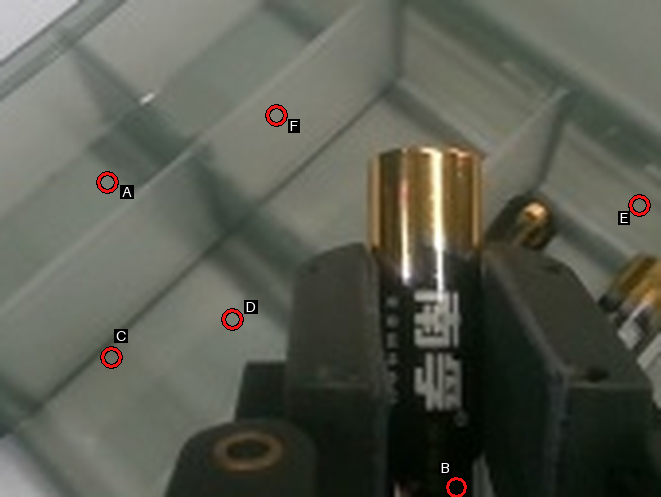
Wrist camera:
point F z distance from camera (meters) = 0.195
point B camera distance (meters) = 0.088
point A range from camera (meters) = 0.225
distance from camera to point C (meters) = 0.204
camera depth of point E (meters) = 0.212
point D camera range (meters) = 0.207
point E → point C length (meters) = 0.135
